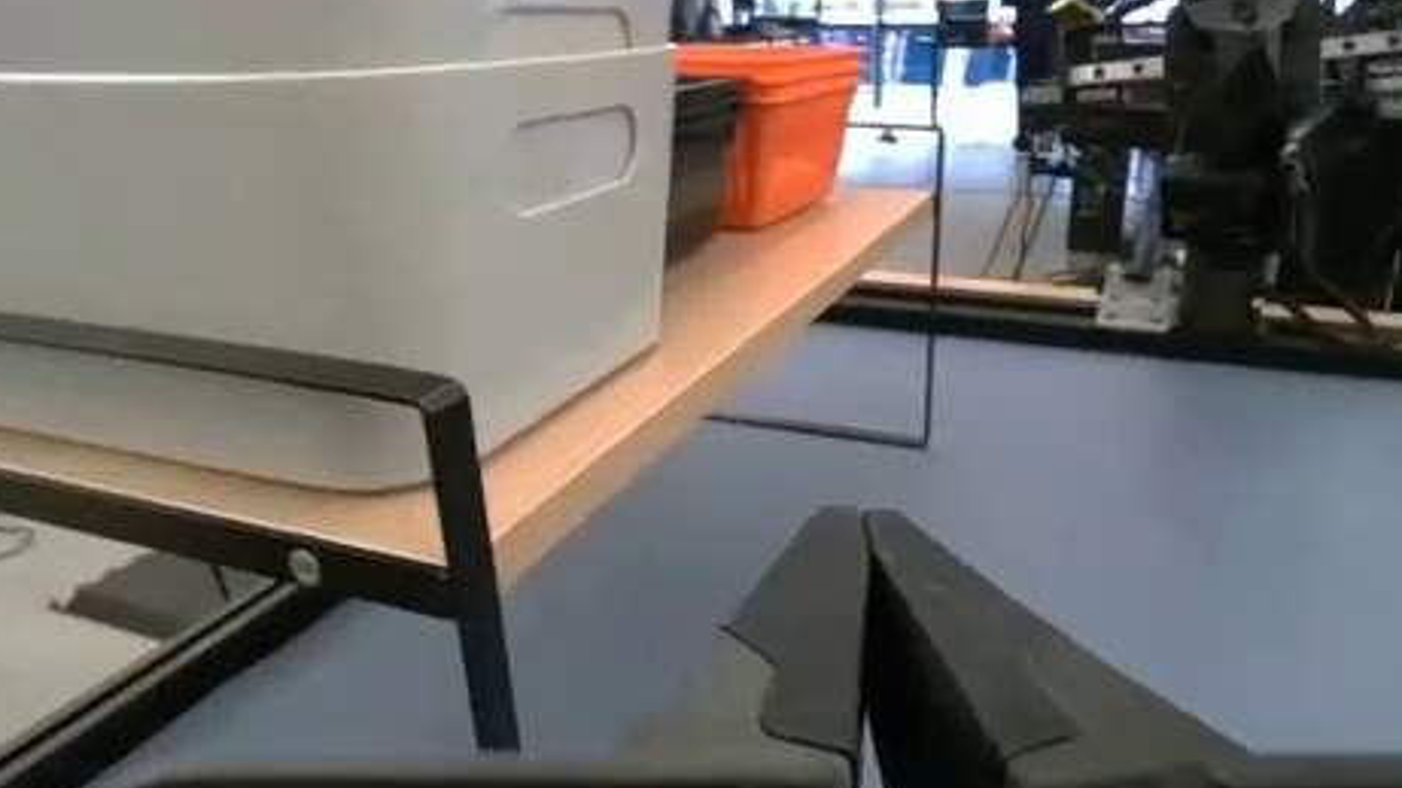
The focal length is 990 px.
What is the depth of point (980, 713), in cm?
6.3
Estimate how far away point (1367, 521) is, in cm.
48.4
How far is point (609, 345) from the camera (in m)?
0.266
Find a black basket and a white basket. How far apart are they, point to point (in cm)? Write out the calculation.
Black basket: at (704, 95), depth ≈ 36.5 cm
White basket: at (229, 1), depth ≈ 15.9 cm
Difference in the image plane ≈ 7.9 cm
Depth difference = 36.5 - 15.9 = 20.6 cm
Distance = √(difference in the image plane² + depth difference²) = √(7.9² + 20.6²) = 22.1 cm
